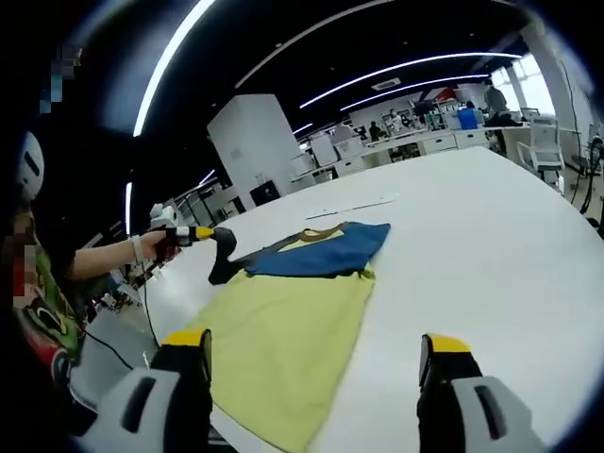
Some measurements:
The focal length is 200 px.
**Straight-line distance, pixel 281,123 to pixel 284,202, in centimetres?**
276.1 centimetres

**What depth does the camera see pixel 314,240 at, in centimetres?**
46.4 centimetres

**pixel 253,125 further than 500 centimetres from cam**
nope

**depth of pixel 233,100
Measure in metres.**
2.428 metres

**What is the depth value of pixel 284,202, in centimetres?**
120.6 centimetres

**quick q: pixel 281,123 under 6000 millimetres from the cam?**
yep

